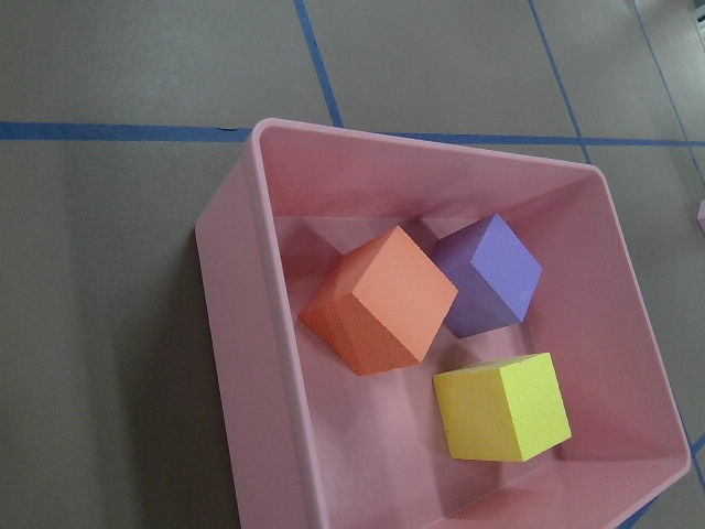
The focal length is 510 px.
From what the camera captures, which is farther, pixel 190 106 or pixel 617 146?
pixel 617 146

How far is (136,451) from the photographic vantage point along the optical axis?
0.258 meters

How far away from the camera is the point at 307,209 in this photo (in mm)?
341

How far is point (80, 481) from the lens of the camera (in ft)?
0.791

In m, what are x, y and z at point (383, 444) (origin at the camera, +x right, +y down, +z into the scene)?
(0.021, 0.119, 0.343)

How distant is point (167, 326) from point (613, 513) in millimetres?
285

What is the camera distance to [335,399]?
330mm

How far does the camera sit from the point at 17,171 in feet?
0.850

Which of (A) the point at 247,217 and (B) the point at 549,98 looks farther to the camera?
(B) the point at 549,98

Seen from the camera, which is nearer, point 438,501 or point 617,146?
point 438,501

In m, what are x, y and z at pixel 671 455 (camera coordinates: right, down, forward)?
(0.247, 0.147, 0.395)

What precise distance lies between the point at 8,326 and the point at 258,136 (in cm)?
14.8

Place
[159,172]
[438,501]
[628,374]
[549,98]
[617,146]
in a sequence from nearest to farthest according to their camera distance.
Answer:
[159,172] → [438,501] → [628,374] → [549,98] → [617,146]

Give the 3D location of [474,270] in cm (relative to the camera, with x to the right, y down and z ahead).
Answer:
(8.5, 0.3, 35.7)

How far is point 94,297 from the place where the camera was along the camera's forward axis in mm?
265

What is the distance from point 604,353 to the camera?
1.394 ft

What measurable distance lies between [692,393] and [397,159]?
0.583 meters

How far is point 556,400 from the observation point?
360 mm

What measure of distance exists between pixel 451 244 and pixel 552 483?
20.0cm

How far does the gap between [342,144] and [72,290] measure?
6.18 inches

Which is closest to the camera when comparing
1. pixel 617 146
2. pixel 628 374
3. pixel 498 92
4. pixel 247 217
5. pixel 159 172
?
pixel 247 217

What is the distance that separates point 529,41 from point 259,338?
1.867 feet

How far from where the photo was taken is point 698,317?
28.53 inches
